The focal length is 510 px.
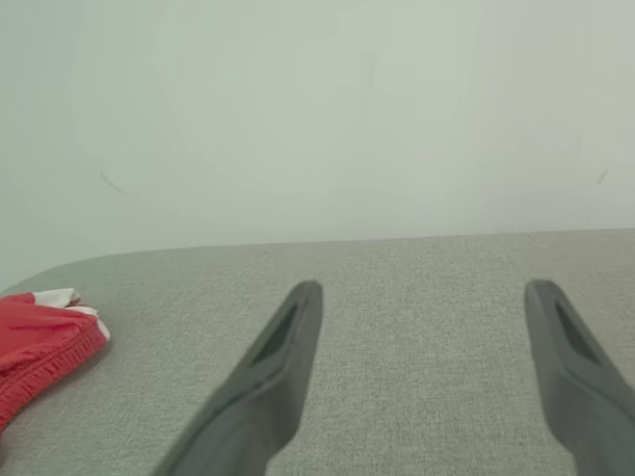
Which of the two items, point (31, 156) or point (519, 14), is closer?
point (519, 14)

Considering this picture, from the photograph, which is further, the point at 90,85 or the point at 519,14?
the point at 90,85

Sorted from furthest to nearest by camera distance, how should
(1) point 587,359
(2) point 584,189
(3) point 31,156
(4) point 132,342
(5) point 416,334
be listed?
(3) point 31,156 → (2) point 584,189 → (4) point 132,342 → (5) point 416,334 → (1) point 587,359

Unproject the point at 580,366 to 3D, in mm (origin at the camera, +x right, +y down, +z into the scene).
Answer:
(43, 21, 77)

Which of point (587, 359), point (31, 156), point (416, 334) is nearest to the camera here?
point (587, 359)

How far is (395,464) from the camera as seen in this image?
8.60 inches

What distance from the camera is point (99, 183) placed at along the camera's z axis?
659 mm

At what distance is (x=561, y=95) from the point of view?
532 mm

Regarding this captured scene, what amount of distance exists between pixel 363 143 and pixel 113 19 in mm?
286

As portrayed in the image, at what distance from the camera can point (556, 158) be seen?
55.8 centimetres

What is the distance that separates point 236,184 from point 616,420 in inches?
23.15

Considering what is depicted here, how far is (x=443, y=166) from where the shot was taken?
0.583m

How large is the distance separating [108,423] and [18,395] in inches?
2.24

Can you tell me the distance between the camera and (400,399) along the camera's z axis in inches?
9.94

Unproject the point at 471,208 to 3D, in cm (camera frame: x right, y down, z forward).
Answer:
(18.3, -3.6, 59.5)

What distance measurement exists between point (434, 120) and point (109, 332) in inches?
15.27

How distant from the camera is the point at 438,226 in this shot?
1.998ft

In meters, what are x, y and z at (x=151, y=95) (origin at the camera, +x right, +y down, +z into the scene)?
(-0.179, -0.155, 0.609)

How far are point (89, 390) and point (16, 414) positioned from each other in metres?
0.039

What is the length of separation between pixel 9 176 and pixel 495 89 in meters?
0.576

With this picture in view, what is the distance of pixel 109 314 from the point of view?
392mm

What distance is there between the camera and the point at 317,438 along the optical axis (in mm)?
241

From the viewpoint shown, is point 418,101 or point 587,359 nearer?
point 587,359
